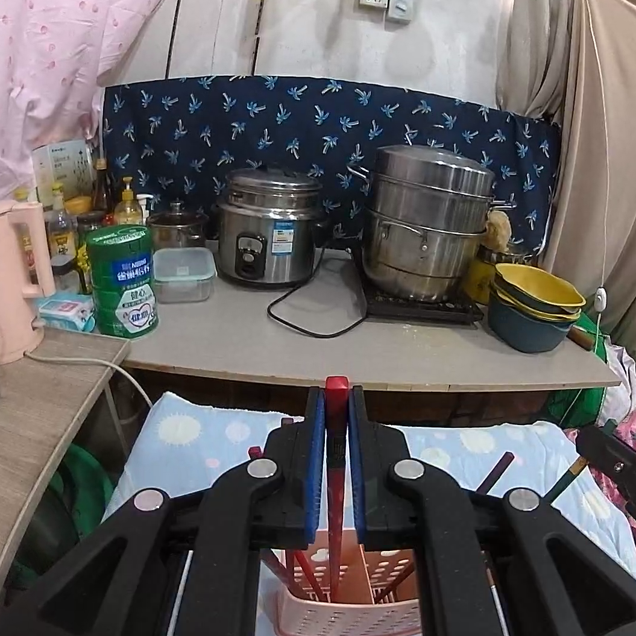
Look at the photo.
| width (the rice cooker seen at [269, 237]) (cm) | 22.8 |
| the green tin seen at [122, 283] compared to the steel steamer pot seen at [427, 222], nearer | green tin |
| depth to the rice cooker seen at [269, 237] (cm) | 79.1 |
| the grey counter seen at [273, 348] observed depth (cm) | 65.2 |
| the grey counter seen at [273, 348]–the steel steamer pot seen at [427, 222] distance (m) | 0.388 |
